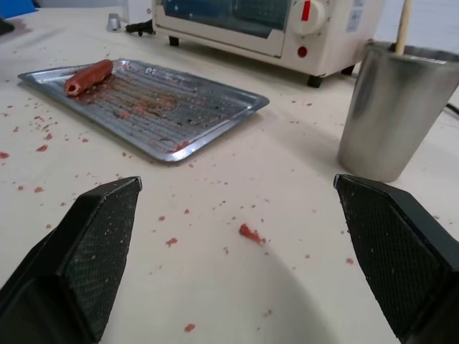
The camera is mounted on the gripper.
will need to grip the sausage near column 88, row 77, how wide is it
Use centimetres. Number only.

2.1

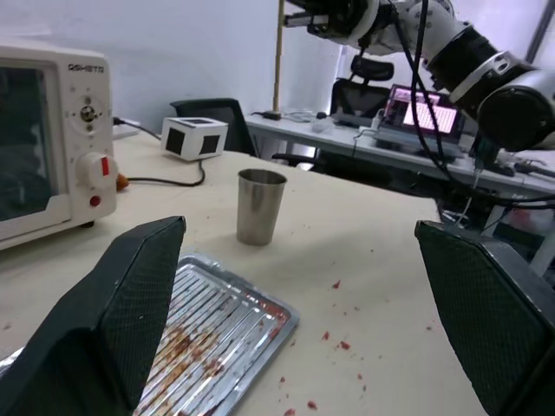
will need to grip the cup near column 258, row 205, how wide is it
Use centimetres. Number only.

5.1

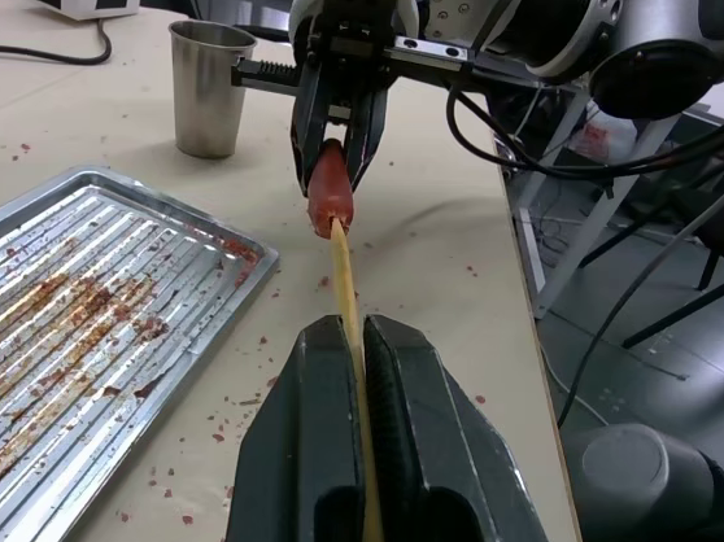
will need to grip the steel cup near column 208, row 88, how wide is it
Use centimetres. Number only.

5.2

